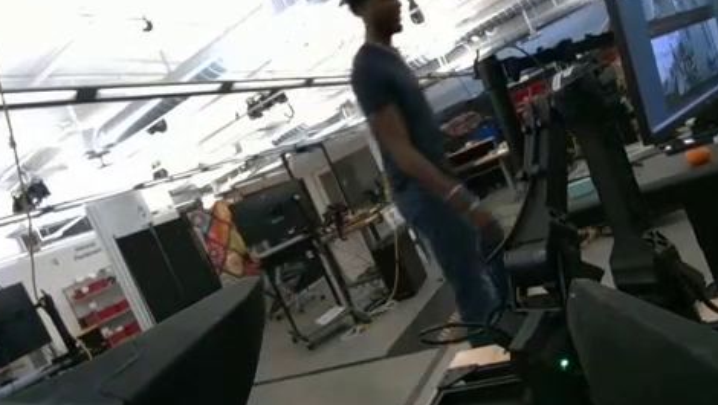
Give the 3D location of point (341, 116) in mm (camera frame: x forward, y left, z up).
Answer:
(5426, 185, 928)

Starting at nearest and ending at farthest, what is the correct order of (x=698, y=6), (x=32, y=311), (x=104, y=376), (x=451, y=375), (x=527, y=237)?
1. (x=104, y=376)
2. (x=527, y=237)
3. (x=451, y=375)
4. (x=698, y=6)
5. (x=32, y=311)

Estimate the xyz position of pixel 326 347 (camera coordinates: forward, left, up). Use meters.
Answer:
(4.145, 0.272, -1.221)

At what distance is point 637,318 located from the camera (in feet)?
0.267

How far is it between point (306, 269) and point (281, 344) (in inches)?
31.07

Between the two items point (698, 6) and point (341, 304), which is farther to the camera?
point (341, 304)

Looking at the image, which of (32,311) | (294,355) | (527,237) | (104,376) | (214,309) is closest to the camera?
(104,376)

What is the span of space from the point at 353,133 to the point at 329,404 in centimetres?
309.8

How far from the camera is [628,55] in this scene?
86.8 centimetres

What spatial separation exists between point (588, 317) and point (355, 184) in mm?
5271

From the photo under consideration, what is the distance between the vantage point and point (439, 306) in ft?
12.672

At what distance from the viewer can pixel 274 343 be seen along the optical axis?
5.031m

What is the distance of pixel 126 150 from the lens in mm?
5060

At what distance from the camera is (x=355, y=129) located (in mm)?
5426

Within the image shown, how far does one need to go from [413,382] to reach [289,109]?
3434mm

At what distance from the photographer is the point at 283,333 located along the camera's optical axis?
5.130m

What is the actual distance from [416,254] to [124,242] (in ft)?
9.427

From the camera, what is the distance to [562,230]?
1.708ft

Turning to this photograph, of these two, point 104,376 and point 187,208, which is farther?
point 187,208

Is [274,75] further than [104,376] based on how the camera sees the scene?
Yes

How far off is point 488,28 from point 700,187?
4.692m

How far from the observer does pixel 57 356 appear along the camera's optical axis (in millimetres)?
2952

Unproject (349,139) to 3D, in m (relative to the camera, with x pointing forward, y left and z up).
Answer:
(5.413, 0.102, 0.677)
